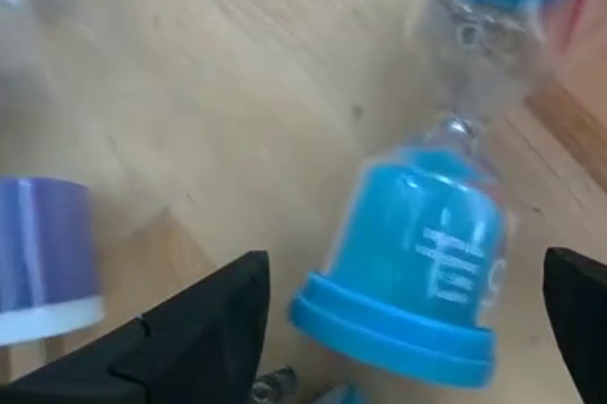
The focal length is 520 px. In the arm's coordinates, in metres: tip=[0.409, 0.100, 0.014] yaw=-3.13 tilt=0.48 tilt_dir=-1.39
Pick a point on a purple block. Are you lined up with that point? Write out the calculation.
Purple block: at (11, 290)
Spot straight below the gripper: (419, 277)
Error right in the image ≈ -0.083 m
Error up in the image ≈ -0.003 m
Image right, in the arm's axes = (cos(yaw), sin(yaw)) = (cos(-3.13), sin(-3.13)) = (-1.000, -0.012)
Image up, in the arm's axes = (-sin(yaw), cos(yaw)) = (0.012, -1.000)
Move = error right × image right + error up × image up = -0.083 × (-1.000, -0.012) + (-0.003) × (0.012, -1.000) = (0.083, 0.004) m
New position = tip + move = (0.409, 0.100) + (0.083, 0.004) = (0.492, 0.104) m
Distance to move = √(0.083² + 0.004²) = 0.083 m
Lined up (within 0.02 m)? 0.083 ≥ 0.02, so no
